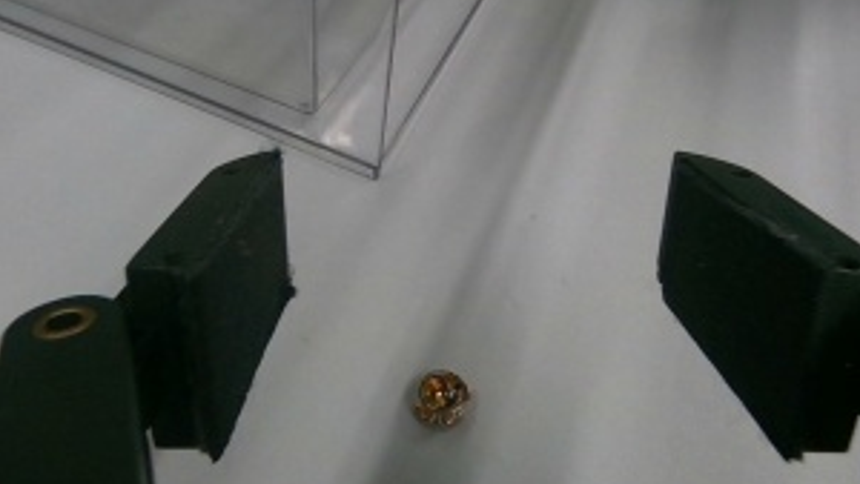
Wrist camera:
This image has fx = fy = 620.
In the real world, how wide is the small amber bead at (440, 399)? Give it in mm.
About 12 mm across.
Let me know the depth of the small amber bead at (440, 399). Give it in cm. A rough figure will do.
It's roughly 14 cm from the lens.
